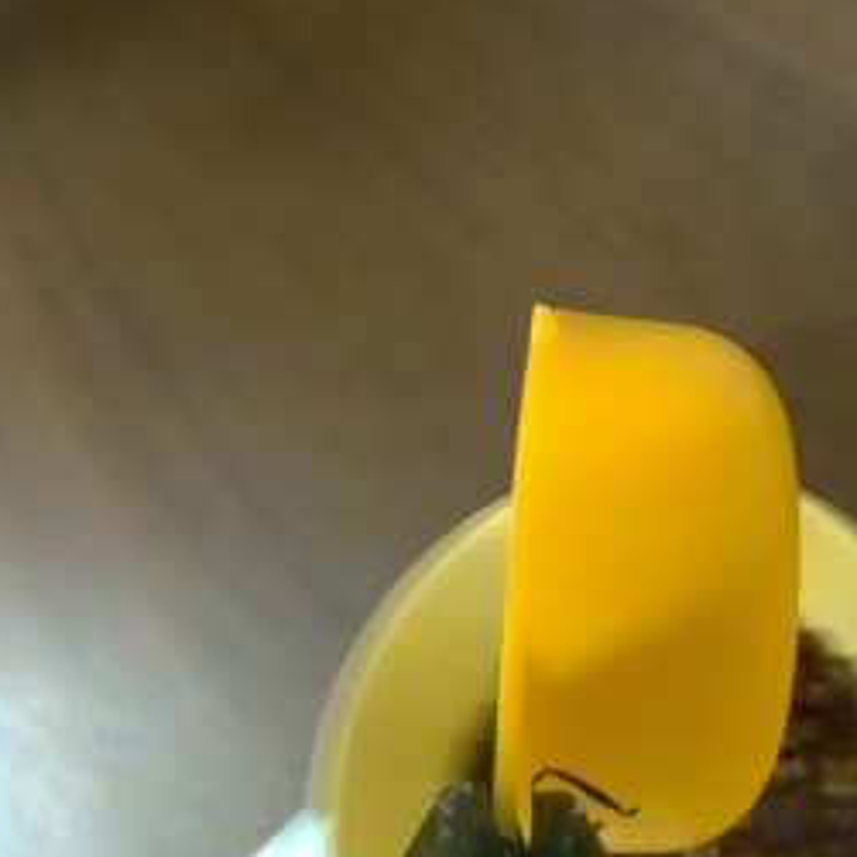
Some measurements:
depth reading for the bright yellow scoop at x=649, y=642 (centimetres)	10.8
